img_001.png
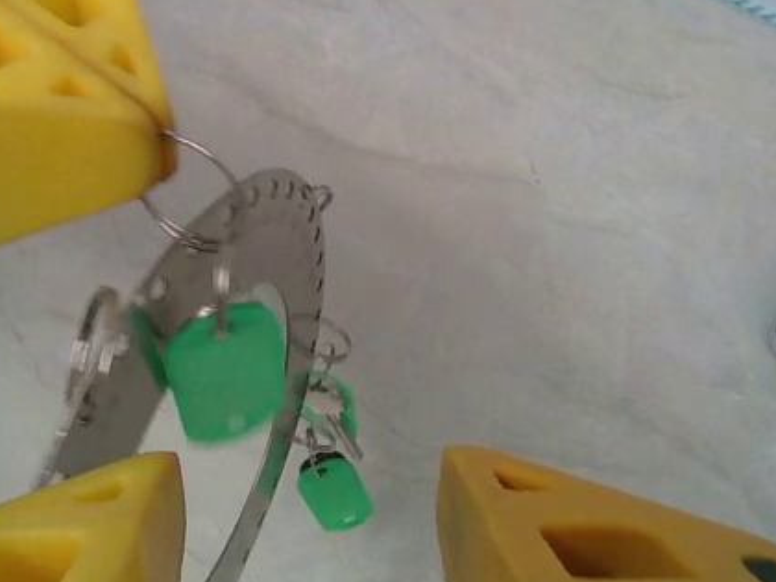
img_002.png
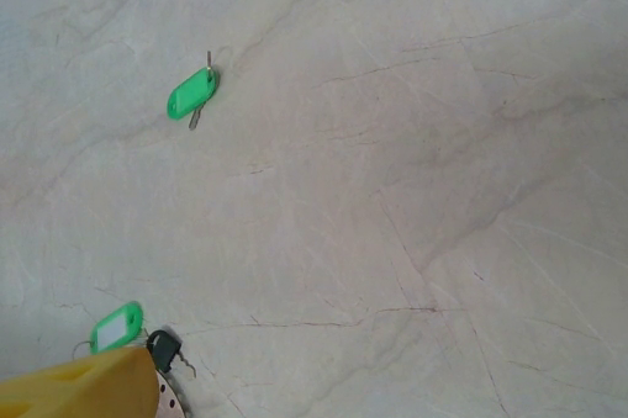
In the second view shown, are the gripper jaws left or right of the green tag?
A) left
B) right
B
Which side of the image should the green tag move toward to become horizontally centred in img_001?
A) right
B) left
A
